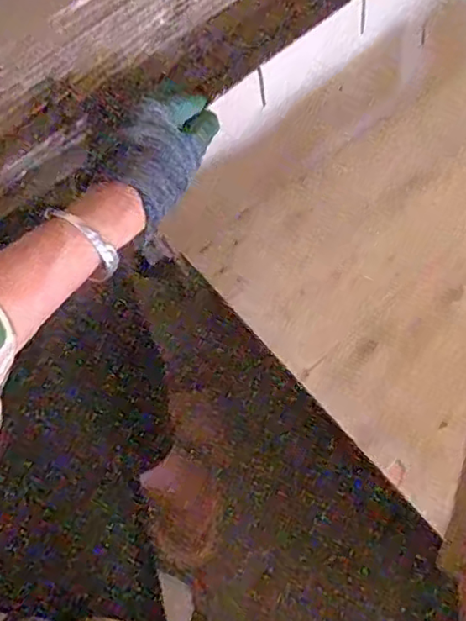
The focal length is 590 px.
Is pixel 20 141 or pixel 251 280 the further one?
pixel 251 280

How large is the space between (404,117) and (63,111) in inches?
15.74

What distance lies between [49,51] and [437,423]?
0.473 meters

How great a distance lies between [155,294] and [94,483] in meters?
0.156

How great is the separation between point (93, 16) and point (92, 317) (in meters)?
0.233

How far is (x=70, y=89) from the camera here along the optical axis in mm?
479

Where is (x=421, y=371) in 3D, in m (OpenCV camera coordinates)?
(0.189, 0.061, 0.591)

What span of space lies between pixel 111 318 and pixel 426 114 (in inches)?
17.89

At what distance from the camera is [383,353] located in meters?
0.606

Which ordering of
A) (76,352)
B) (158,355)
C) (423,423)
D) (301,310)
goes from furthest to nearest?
1. (301,310)
2. (423,423)
3. (158,355)
4. (76,352)

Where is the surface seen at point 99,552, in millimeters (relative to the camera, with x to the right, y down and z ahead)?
(-97, 177, 449)

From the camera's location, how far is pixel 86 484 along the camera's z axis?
17.95 inches

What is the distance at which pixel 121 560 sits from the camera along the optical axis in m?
0.455

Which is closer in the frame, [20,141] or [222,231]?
[20,141]

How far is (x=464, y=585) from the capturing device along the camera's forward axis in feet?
1.354

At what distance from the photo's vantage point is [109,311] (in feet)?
1.571

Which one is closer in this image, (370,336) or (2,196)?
(2,196)

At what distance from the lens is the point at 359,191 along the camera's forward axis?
0.666 m

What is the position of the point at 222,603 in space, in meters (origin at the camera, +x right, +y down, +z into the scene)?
(-0.008, 0.217, 0.455)

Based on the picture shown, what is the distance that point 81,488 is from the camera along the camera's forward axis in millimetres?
454

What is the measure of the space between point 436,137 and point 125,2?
0.396m

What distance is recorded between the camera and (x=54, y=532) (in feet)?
1.428

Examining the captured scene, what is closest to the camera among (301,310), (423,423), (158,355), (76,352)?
(76,352)
